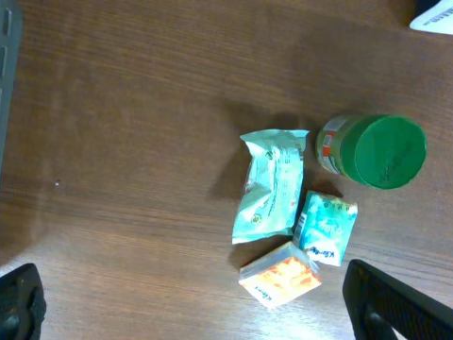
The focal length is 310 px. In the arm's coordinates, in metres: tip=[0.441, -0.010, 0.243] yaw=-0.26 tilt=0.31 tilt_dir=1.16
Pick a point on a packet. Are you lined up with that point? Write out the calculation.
Packet: pixel (264, 220)
Spot straight below the gripper: (183, 167)
Offset right in the image ≈ 0.084 m
Offset up in the image ≈ -0.050 m
Image right, in the arm's axes = (cos(yaw), sin(yaw)) = (cos(-0.26), sin(-0.26)) = (0.966, -0.257)
Image up, in the arm's axes = (-sin(yaw), cos(yaw)) = (0.257, 0.966)
Move = offset right · image right + offset up · image up = 0.084 · (0.966, -0.257) + (-0.050) · (0.257, 0.966) = (0.068, -0.070) m
New position = tip + move = (0.441, -0.010) + (0.068, -0.070) = (0.509, -0.080) m
Distance to move = √(0.068² + (-0.070)²) = 0.098 m
Lined up (within 0.02 m)? 0.098 ≥ 0.02, so no
